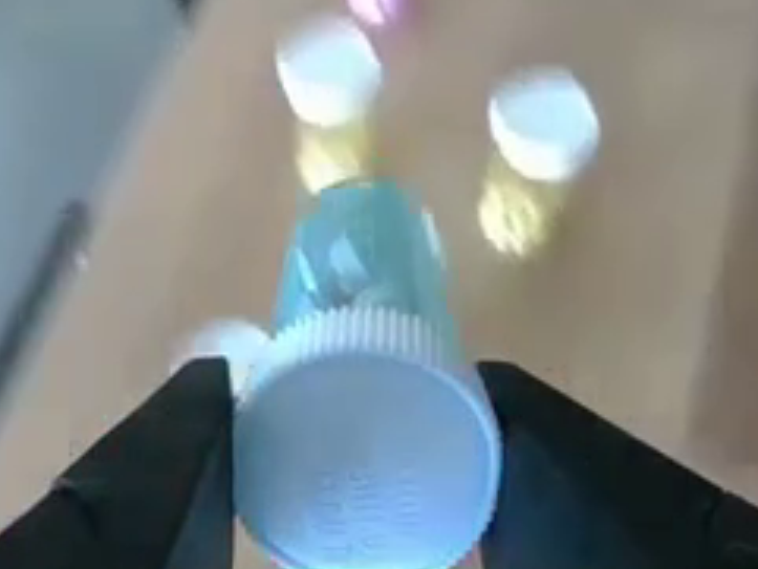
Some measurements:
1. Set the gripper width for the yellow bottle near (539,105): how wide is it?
2.4 cm
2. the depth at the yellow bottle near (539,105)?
27.6 cm
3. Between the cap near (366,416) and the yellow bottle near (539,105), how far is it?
20.4 cm
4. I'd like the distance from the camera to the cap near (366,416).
8.9 cm
